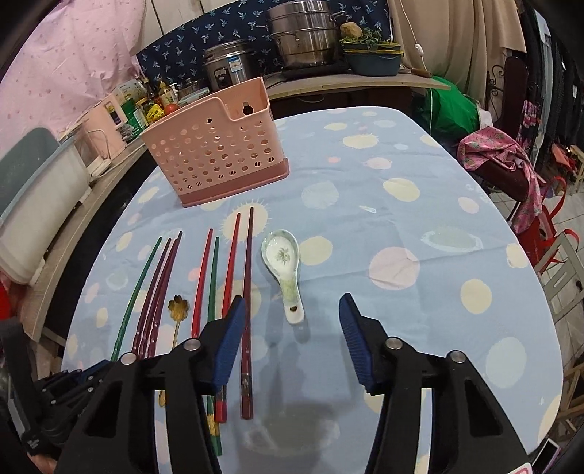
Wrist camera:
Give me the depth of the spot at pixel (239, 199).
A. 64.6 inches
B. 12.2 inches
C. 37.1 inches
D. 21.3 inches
B. 12.2 inches
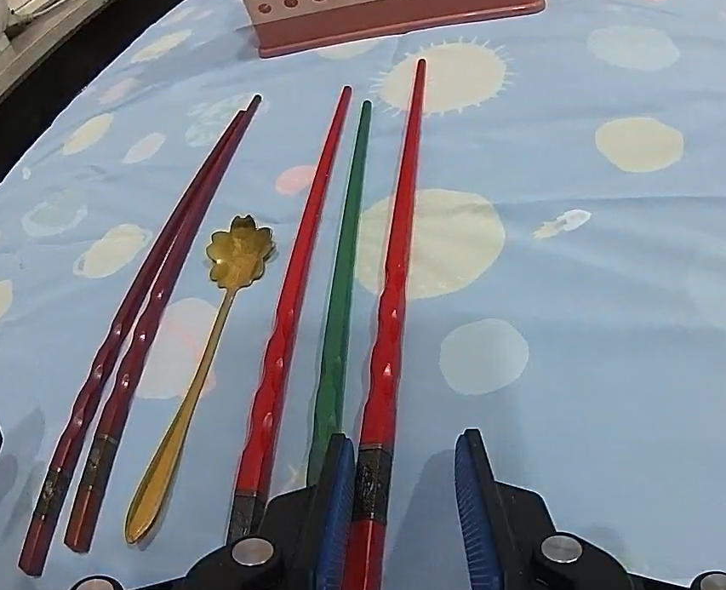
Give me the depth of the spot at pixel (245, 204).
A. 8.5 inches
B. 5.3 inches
A. 8.5 inches
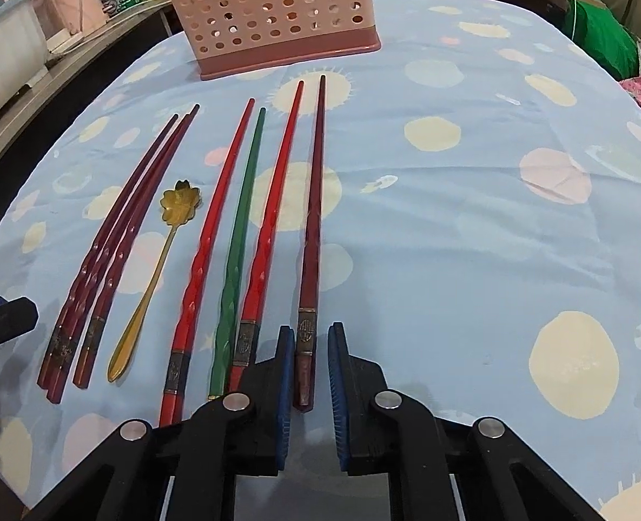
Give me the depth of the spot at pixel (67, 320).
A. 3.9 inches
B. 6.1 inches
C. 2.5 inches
B. 6.1 inches
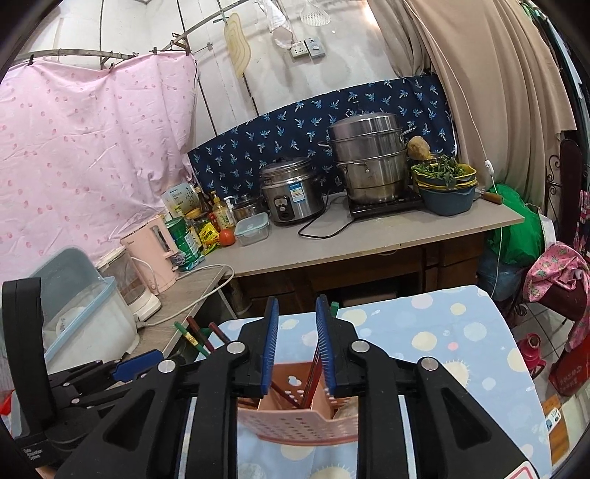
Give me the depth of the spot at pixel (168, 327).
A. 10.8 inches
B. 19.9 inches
B. 19.9 inches
